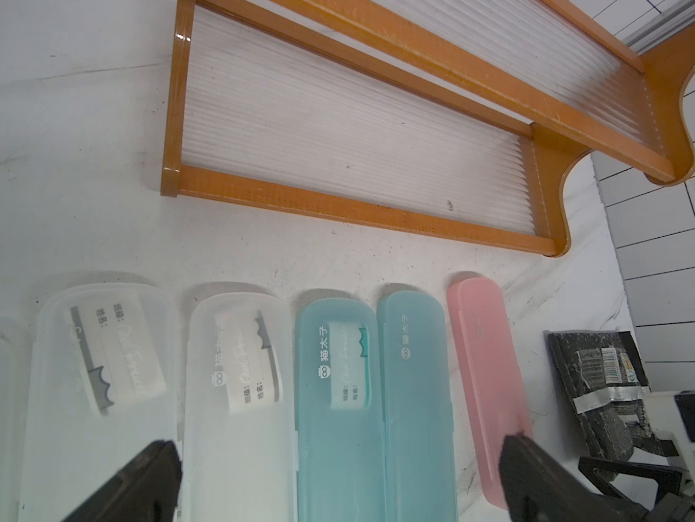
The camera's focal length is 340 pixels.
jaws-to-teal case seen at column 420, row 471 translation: right by 0.08 m, down by 0.20 m, forward by 0.13 m
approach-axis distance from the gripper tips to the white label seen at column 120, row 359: 0.11 m
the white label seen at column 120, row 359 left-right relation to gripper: left
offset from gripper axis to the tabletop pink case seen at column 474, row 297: right by 0.17 m, down by 0.13 m
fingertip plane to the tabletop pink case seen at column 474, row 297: 0.27 m
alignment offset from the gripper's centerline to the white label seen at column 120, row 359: left by 0.13 m, down by 0.07 m
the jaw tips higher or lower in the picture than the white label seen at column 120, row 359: lower
